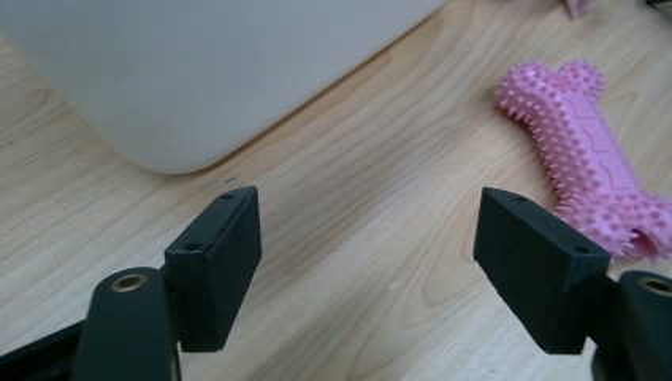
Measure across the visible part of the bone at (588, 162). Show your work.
Actual size ~ 11.1 cm
Endpoints: (533, 63), (642, 258)
Apparent size = sqrt((642 - 533)**2 + (258 - 63)**2) = 223 px
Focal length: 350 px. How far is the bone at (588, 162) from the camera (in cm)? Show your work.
Distance from the camera = focal length * actual size / apparent size = 350 * 11.1 / 223 = 17.4 cm
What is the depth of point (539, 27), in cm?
25.0
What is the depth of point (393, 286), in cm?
15.8
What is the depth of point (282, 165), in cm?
18.4
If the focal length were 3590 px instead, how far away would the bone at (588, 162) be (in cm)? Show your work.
Distance from the camera = focal length * actual size / apparent size = 3590 * 11.1 / 223 = 178.7 cm
